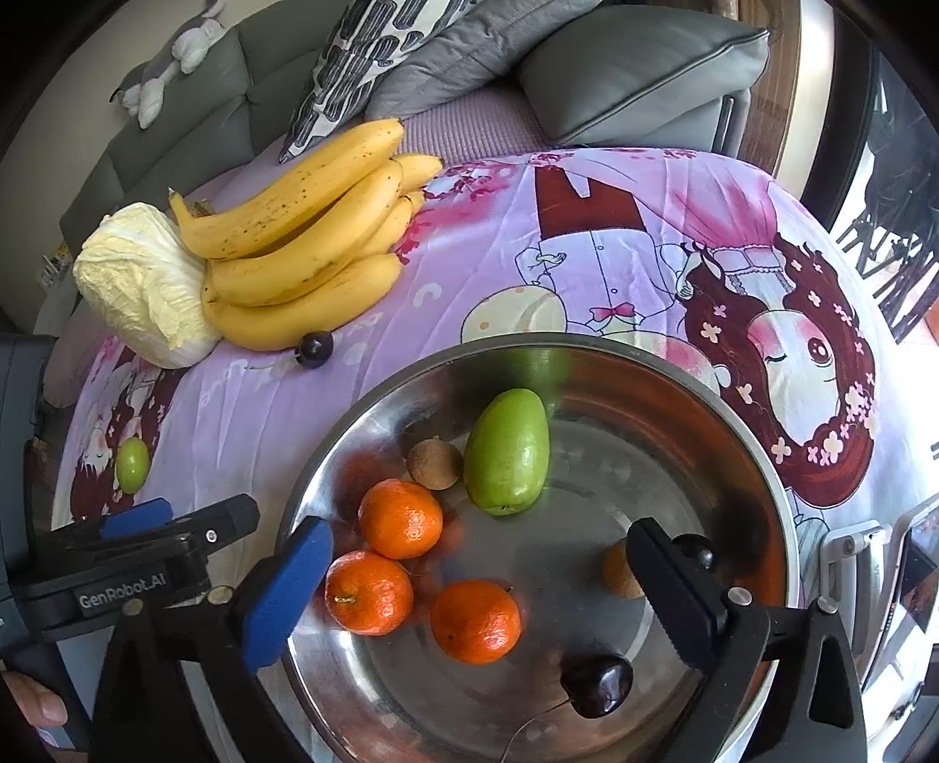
Query: Hooking the steel bowl at (644, 441) and towing it leftward across the picture would take it which way, toward the centre or away from the centre?
A: toward the centre B: away from the centre
Result: A
Query: Discarding the one that sits higher in the picture, which of the green mango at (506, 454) or the dark cherry at (598, 684) is kept?
A: the dark cherry B: the green mango
Result: A
